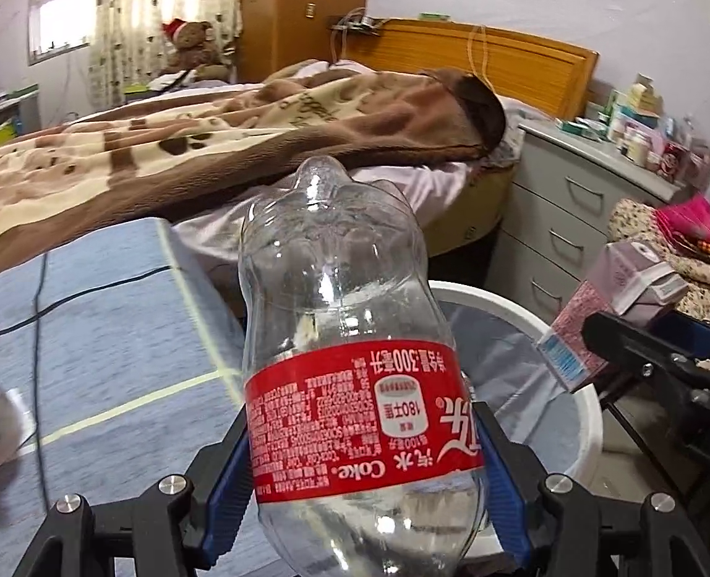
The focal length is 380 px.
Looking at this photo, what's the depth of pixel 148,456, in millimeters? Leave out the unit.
198
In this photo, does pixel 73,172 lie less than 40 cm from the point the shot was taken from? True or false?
False
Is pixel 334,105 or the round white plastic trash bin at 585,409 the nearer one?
round white plastic trash bin at 585,409
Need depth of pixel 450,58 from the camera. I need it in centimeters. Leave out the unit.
131.2
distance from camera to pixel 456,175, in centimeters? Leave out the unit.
77.3
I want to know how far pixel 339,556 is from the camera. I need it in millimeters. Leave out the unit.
73
